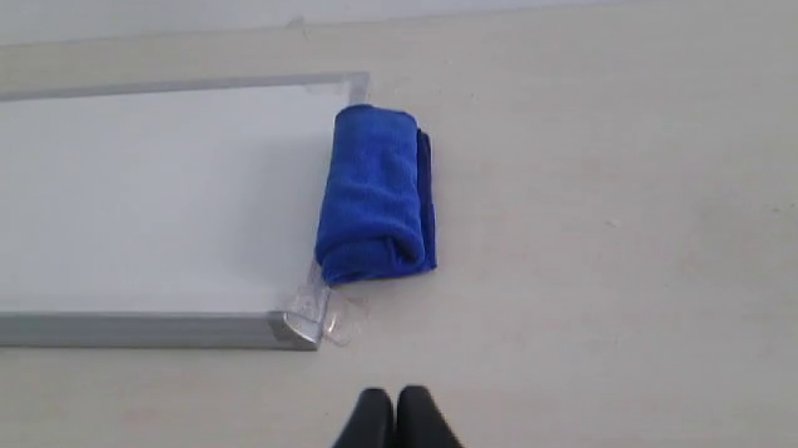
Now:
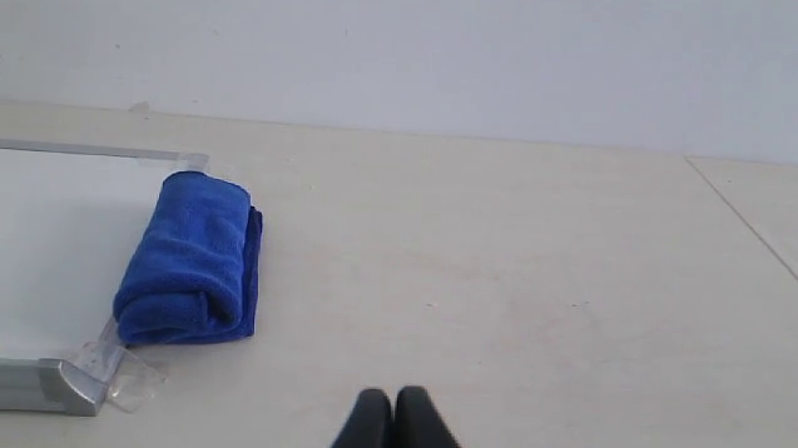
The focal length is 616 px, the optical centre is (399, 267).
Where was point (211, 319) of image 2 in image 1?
[398, 259]
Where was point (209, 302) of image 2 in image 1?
[396, 246]
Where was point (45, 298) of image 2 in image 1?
[257, 243]
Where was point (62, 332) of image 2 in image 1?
[276, 275]
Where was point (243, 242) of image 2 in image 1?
[416, 174]
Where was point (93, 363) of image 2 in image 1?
[307, 306]
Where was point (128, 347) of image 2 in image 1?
[332, 286]
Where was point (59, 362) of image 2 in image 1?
[283, 313]
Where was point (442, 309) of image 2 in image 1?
[622, 227]
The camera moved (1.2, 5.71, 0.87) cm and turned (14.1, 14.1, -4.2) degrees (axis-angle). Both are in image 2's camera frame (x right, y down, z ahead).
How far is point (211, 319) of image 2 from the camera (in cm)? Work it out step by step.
Same point in image 1: (398, 259)
Lens distortion: small
With the camera's turn undone = (398, 259) rotated by (-14.1, -14.1, 4.2) degrees = (235, 410)
Parallax in y = 410 - 319 = 91 px
Pixels from centre = 410 - 267 = 143 px
Depth = (focal length · move down - pixels from centre · move ahead) / parallax = (616 · 5.71 - 143 · 0.87) / 91 = (3517.36 - 124.41) / 91 = 3392.95 / 91 = 37.3 cm
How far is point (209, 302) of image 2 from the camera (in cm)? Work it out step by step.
Same point in image 1: (396, 246)
Lens distortion: small
With the camera's turn undone = (396, 246) rotated by (-14.1, -14.1, 4.2) degrees = (234, 396)
Parallax in y = 396 - 302 = 94 px
Pixels from centre = 396 - 267 = 129 px
Depth = (focal length · move down - pixels from centre · move ahead) / parallax = (616 · 5.71 - 129 · 0.87) / 94 = (3517.36 - 112.23) / 94 = 3405.13 / 94 = 36.2 cm
